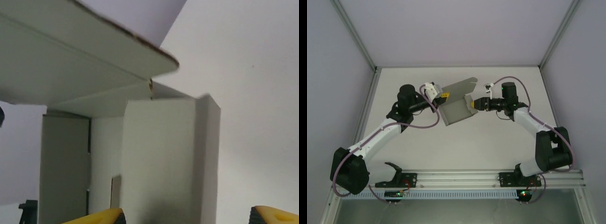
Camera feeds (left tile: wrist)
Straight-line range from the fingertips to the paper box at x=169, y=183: 15 millimetres.
